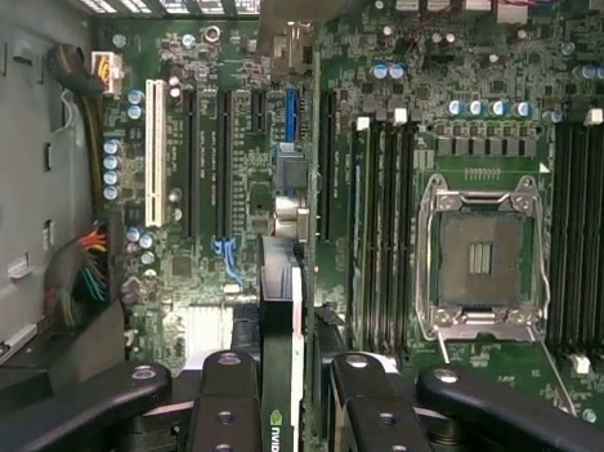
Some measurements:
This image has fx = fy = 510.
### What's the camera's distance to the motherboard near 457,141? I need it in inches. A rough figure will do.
Around 12 inches.

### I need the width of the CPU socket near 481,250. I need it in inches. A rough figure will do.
Around 3 inches.

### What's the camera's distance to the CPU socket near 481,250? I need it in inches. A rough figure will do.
Around 12 inches.

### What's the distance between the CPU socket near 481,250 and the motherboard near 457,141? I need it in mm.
Around 69 millimetres.

